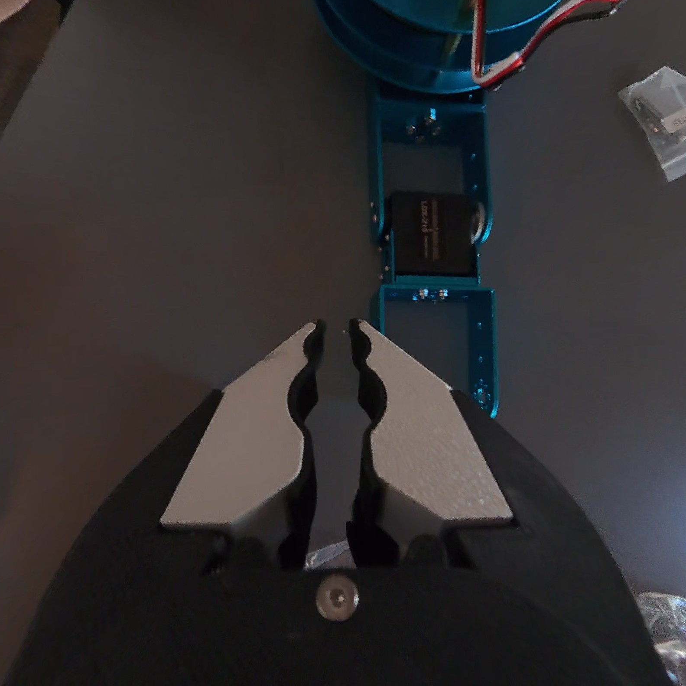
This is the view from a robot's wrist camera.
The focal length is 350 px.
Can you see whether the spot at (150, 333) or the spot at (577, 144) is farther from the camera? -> The spot at (577, 144)
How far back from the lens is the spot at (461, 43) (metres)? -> 0.157 m
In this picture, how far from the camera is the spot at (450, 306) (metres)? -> 0.190 m
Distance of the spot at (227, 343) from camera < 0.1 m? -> No
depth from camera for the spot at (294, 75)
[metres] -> 0.196 m
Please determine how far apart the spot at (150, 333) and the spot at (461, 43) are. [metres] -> 0.195 m
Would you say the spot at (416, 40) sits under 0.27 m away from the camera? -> Yes
